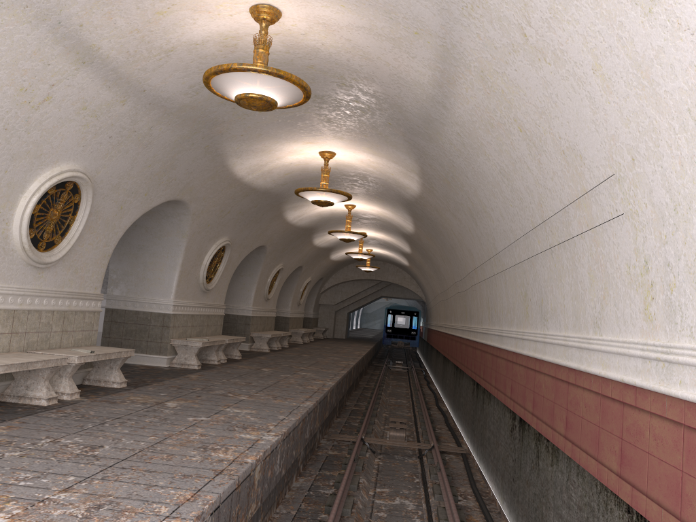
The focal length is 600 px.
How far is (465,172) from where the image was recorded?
7.37 metres

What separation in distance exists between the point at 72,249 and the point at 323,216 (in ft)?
31.1

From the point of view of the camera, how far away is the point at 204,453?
496 cm

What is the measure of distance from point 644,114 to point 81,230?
257 inches

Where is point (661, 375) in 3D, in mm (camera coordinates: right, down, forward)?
(1619, 591, 3111)

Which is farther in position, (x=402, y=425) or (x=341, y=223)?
(x=341, y=223)

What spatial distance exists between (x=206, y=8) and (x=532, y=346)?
15.0 feet

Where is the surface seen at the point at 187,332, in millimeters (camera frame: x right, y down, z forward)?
(-3212, 1433, 12044)

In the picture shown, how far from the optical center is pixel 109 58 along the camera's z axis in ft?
19.3

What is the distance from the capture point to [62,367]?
22.6ft

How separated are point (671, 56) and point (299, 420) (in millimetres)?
5545

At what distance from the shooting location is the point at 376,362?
101 ft

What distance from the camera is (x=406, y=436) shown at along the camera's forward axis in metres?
12.3

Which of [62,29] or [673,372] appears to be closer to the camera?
[673,372]

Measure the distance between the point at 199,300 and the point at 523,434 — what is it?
782 centimetres

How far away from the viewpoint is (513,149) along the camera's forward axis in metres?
5.31

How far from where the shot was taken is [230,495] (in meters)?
4.18

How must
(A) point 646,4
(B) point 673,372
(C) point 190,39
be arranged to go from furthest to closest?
1. (C) point 190,39
2. (B) point 673,372
3. (A) point 646,4

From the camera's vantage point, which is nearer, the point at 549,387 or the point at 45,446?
the point at 45,446

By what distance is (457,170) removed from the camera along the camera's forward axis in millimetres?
7650

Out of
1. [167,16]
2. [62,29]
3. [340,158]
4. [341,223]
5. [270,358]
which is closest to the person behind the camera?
[62,29]

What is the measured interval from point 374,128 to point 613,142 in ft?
17.4

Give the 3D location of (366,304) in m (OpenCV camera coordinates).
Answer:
(1.02, 2.35, 32.81)
